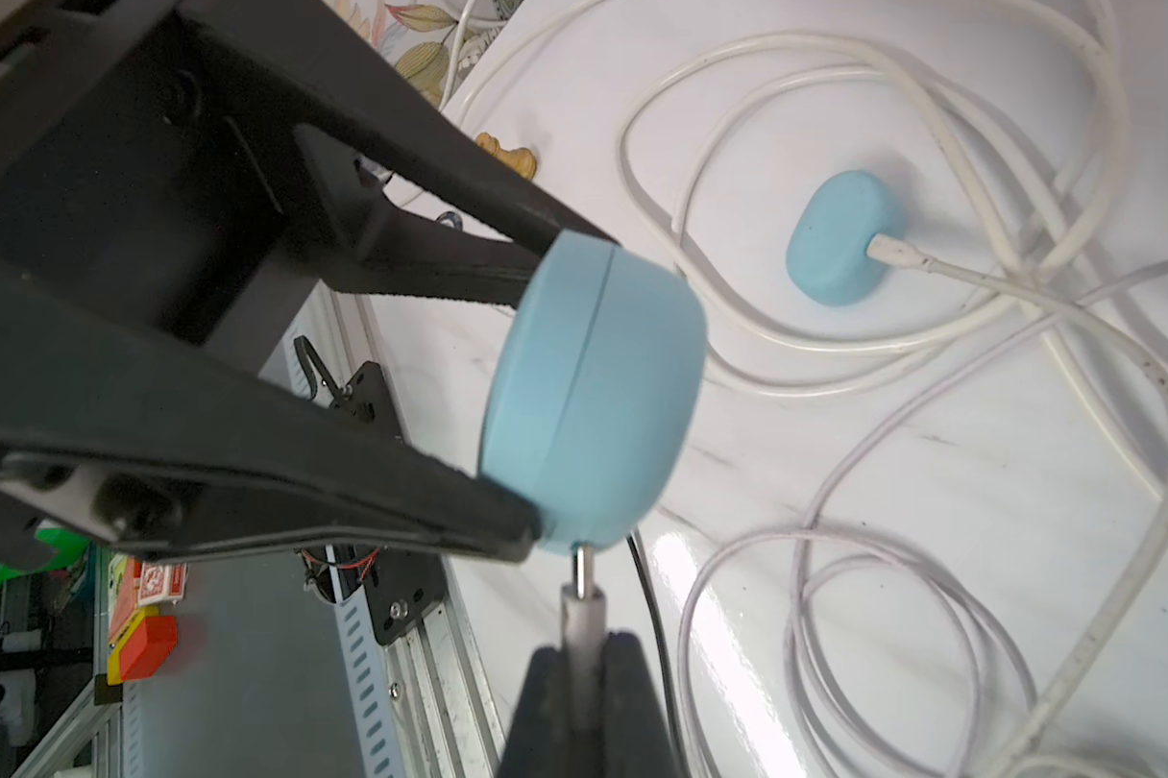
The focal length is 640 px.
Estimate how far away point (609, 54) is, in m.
0.461
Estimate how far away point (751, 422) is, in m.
0.326
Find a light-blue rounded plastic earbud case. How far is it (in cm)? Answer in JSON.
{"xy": [596, 380], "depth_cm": 8.1}
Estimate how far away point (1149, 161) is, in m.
0.250
